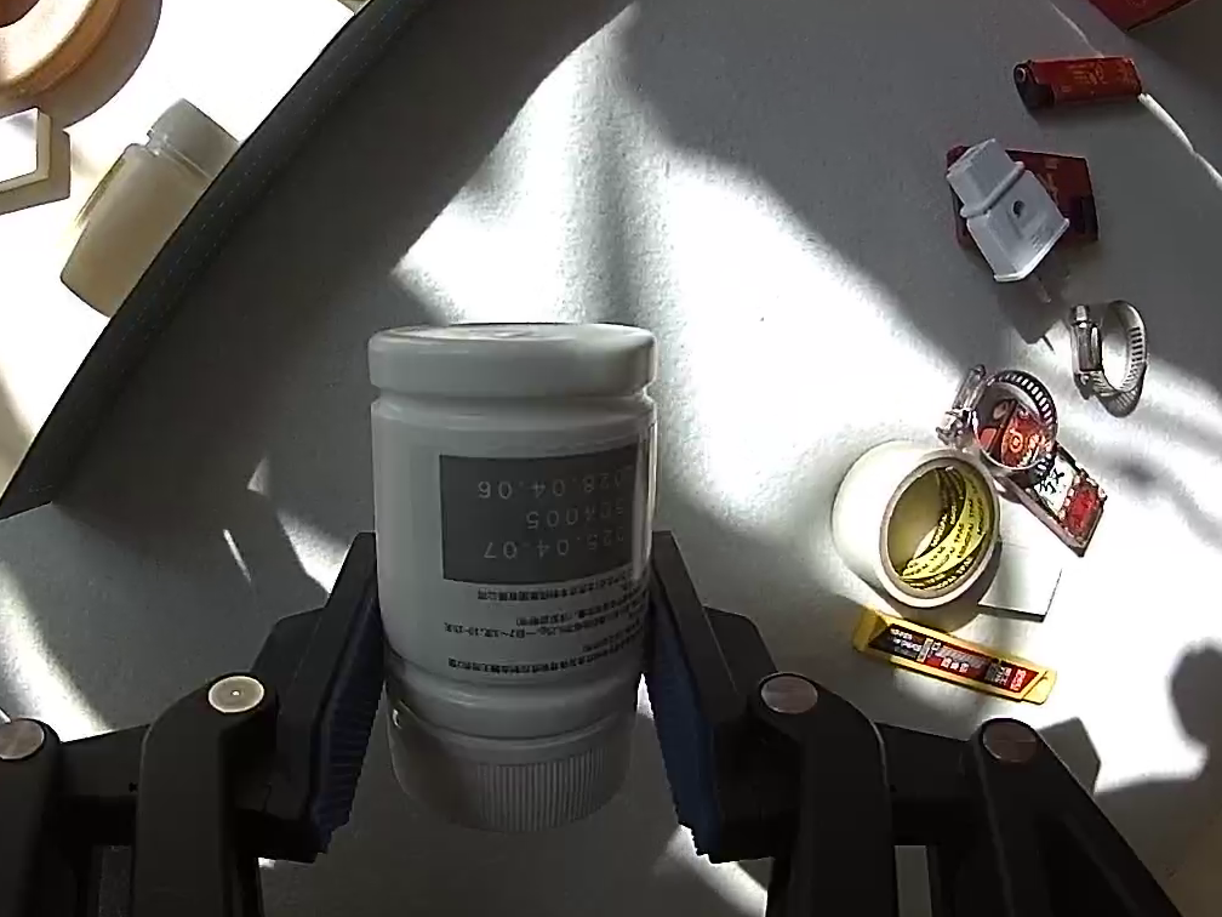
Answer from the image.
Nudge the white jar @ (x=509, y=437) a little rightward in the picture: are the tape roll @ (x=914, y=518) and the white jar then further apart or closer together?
closer together
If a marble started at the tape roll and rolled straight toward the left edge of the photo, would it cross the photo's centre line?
yes
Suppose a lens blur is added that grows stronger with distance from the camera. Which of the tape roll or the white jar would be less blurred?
the white jar
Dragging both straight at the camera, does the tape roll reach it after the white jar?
yes
